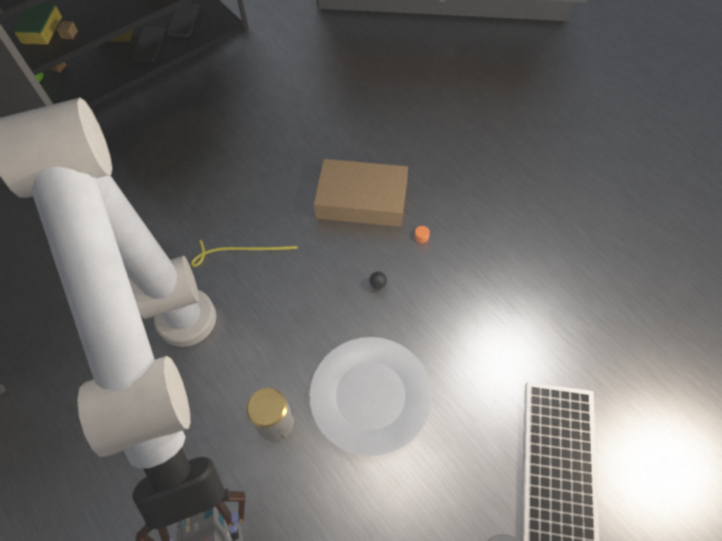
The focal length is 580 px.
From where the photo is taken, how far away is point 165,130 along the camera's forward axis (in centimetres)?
153.7

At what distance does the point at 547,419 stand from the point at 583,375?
133 millimetres

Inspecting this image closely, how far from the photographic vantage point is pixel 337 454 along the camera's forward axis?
3.625ft

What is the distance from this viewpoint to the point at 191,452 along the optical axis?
43.90 inches

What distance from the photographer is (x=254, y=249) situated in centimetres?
133.7

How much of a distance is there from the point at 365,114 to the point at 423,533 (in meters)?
1.031

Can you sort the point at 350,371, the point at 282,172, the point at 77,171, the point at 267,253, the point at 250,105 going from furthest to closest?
1. the point at 250,105
2. the point at 282,172
3. the point at 267,253
4. the point at 350,371
5. the point at 77,171

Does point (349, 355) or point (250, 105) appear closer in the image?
point (349, 355)

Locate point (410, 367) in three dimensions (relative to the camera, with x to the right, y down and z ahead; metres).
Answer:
(0.100, 0.198, 1.176)

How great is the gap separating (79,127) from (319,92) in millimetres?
1003

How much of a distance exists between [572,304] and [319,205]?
60.3 centimetres

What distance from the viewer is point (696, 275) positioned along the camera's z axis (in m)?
1.276

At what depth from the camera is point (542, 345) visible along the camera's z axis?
120.4cm

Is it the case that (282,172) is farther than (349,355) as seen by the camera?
Yes

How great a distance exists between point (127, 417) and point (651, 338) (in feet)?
3.370

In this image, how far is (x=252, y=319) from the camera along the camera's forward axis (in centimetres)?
125.2

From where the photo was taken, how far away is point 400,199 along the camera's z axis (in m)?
1.330

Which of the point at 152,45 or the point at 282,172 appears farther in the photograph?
the point at 152,45

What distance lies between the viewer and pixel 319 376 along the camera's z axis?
117.0 centimetres

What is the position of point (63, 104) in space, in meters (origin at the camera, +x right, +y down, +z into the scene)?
(-0.354, -0.198, 0.685)

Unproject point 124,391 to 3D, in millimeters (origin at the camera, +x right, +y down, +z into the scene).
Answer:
(-284, 146, 691)

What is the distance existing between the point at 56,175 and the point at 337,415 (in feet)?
2.246

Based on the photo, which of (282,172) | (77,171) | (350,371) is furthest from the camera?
(282,172)
